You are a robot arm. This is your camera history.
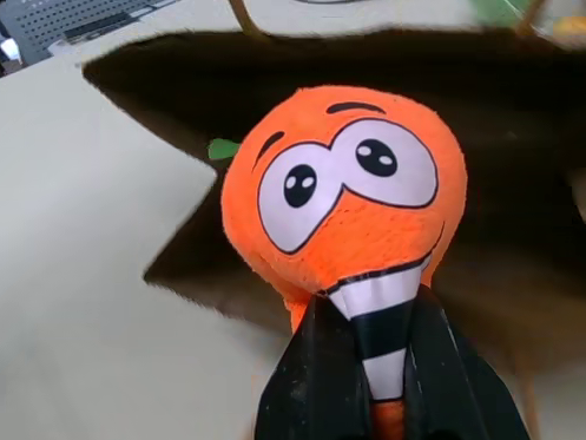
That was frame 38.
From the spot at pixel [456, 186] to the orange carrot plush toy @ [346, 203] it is 2.7 cm.
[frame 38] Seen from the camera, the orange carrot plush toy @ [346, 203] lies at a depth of 8.1 cm.
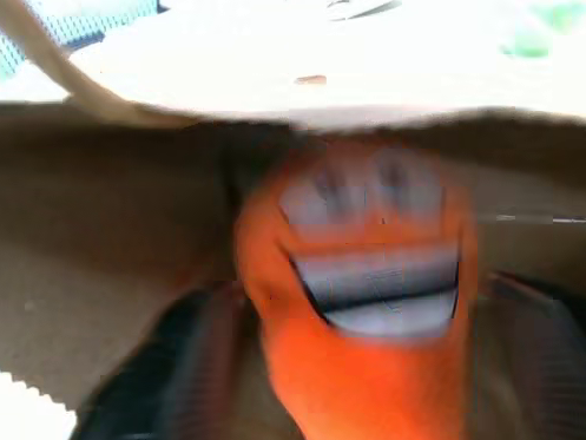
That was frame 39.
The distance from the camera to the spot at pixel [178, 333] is 7.6 cm.
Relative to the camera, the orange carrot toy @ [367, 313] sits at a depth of 9.2 cm.
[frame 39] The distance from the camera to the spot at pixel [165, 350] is 7.2 cm.
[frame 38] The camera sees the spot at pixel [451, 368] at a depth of 6.4 cm.
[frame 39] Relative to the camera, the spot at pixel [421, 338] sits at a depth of 8.9 cm.
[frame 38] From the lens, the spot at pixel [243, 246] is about 9.9 cm away.
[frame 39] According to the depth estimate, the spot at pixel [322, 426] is 9.3 cm from the camera.
